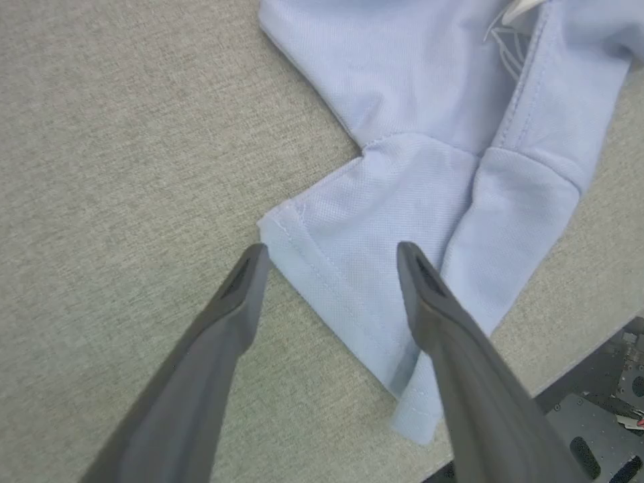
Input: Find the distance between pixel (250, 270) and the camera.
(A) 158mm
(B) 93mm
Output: (B) 93mm
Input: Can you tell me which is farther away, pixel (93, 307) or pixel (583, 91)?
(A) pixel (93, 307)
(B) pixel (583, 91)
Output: (B) pixel (583, 91)
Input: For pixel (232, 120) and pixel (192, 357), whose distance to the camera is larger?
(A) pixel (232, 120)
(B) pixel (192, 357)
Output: (A) pixel (232, 120)
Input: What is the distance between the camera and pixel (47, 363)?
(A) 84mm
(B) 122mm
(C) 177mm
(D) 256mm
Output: (B) 122mm
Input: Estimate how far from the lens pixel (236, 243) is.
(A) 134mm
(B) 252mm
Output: (A) 134mm
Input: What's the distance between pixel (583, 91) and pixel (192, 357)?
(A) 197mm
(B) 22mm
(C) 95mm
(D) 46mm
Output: (A) 197mm
